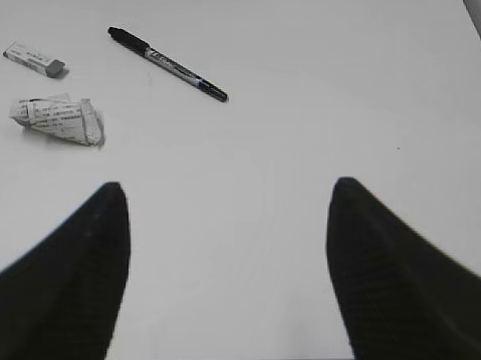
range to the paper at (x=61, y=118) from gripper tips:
29.8 cm
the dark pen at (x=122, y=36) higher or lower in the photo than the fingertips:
higher
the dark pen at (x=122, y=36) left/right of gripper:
left
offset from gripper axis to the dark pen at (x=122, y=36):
9.8 cm to the left, 5.3 cm down
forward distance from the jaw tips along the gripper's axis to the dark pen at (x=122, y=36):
36.3 cm
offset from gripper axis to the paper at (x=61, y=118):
12.8 cm to the left, 8.8 cm down
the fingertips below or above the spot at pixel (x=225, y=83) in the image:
below
